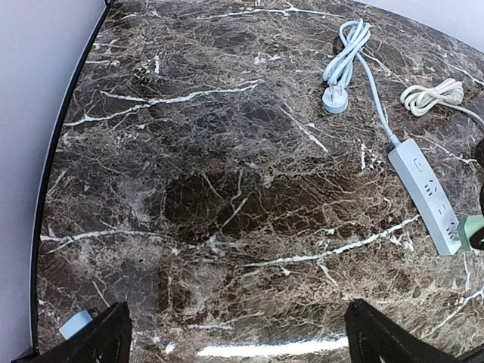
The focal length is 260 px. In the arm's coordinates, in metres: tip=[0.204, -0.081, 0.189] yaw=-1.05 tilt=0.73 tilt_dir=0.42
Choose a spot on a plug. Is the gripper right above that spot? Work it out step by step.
Plug: pixel (335, 96)
Where the gripper would land: (227, 283)
Gap right in the picture ≈ 0.145 m
Gap up in the picture ≈ 0.227 m
Picture right, in the arm's axes = (cos(yaw), sin(yaw)) = (cos(-1.05), sin(-1.05)) = (0.498, -0.867)
Picture up, in the arm's axes = (-sin(yaw), cos(yaw)) = (0.867, 0.498)
Move = gap right * picture right + gap up * picture up = 0.145 * (0.498, -0.867) + 0.227 * (0.867, 0.498) = (0.269, -0.013) m
Goal = tip + move = (0.204, -0.081) + (0.269, -0.013) = (0.473, -0.094) m
Length of the move = sqrt(0.269^2 + (-0.013)^2) = 0.269 m
Lined up (within 0.02 m)? 0.269 >= 0.02, so no
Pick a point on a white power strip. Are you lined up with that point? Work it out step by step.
White power strip: pixel (409, 162)
Where the gripper would land: (227, 283)
Gap right in the picture ≈ 0.241 m
Gap up in the picture ≈ 0.134 m
Picture right, in the arm's axes = (cos(yaw), sin(yaw)) = (cos(-1.05), sin(-1.05)) = (0.498, -0.867)
Picture up, in the arm's axes = (-sin(yaw), cos(yaw)) = (0.867, 0.498)
Move = gap right * picture right + gap up * picture up = 0.241 * (0.498, -0.867) + 0.134 * (0.867, 0.498) = (0.236, -0.142) m
Goal = tip + move = (0.204, -0.081) + (0.236, -0.142) = (0.440, -0.223) m
Length of the move = sqrt(0.236^2 + (-0.142)^2) = 0.275 m
Lined up (within 0.02 m)? 0.275 >= 0.02, so no
